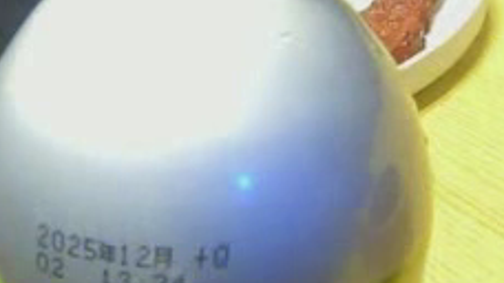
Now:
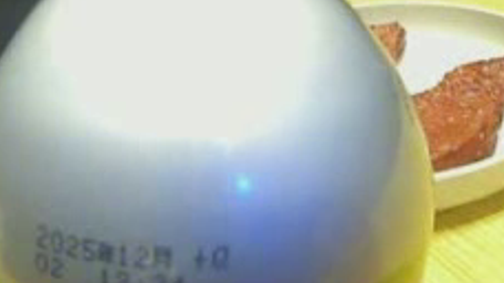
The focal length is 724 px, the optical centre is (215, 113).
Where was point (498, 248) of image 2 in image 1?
[433, 140]
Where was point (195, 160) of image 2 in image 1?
moved
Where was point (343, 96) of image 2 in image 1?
moved
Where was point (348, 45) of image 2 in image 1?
moved
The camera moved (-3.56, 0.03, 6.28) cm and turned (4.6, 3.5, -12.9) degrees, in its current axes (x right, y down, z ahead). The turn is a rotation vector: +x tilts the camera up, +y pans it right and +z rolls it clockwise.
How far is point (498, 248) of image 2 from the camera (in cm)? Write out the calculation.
Same point in image 1: (433, 140)
Lens distortion: too large to triangulate
Estimated depth ≈ 25.1 cm
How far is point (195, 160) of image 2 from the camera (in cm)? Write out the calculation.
Same point in image 1: it moved, so can't triangulate
Estimated depth ≈ 7.4 cm
